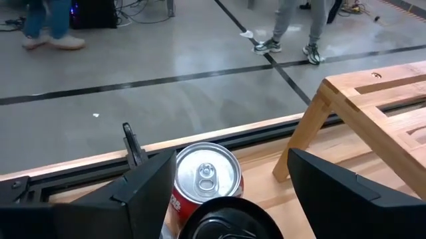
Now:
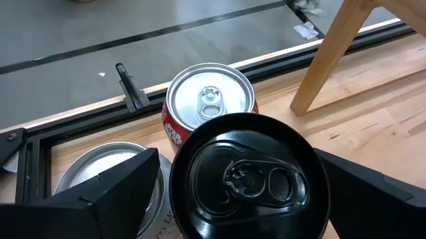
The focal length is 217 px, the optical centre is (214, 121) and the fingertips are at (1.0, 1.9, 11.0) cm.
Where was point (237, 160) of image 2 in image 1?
[225, 234]
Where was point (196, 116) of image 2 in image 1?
[194, 187]
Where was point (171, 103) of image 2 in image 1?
[174, 174]
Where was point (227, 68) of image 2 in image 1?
[221, 148]
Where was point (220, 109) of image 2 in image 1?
[214, 183]
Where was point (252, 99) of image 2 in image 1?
[239, 176]
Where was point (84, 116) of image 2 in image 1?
[86, 169]
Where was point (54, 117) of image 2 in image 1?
[57, 167]
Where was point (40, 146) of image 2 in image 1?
[41, 195]
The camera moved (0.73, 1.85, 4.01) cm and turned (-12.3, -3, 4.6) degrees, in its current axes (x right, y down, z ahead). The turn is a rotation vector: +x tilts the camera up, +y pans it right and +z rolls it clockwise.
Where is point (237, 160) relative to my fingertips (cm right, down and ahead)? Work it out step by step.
Match in image 1: (225, 234)
Lens distortion: small
Corrected for the turn = (225, 234) rotated by (12.3, 3, -4.6) degrees = (242, 179)
Parallax in y = 179 - 160 = 19 px
Pixels from centre = 179 - 121 = 58 px
Depth = (focal length * move down - pixels from centre * move ahead) / parallax = (217 * 1.85 - 58 * 4.01) / 19 = (401.45 - 232.58) / 19 = 168.87 / 19 = 8.9 cm
Right of the camera = (x - centre x) * depth / focal length = (237 - 214) * 8.9 / 217 = 0.9 cm
Down from the camera = (y - centre y) * depth / focal length = (160 - 121) * 8.9 / 217 = 1.6 cm
Offset = (right, down, depth) - fingertips = (0.9, 1.6, 8.9) - (1.0, 1.9, 11.0) = (-0.1, -0.3, -2.1) cm
Between the fingers? yes
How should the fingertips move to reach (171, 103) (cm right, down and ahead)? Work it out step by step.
Match in image 1: (174, 174)
Lens distortion: small
Corrected for the turn = (174, 174) rotated by (12.3, 3, -4.6) degrees = (189, 129)
Parallax in y = 129 - 103 = 26 px
Pixels from centre = 129 - 121 = 8 px
Depth = (focal length * move down - pixels from centre * move ahead) / parallax = (217 * 1.85 - 8 * 4.01) / 26 = (401.45 - 32.08) / 26 = 369.37 / 26 = 14.2 cm
Right of the camera = (x - centre x) * depth / focal length = (171 - 214) * 14.2 / 217 = -2.8 cm
Down from the camera = (y - centre y) * depth / focal length = (103 - 121) * 14.2 / 217 = -1.2 cm
Offset = (right, down, depth) - fingertips = (-2.8, -1.2, 14.2) - (1.0, 1.9, 11.0) = (-3.8, -3.1, 3.2) cm
Between the fingers? no
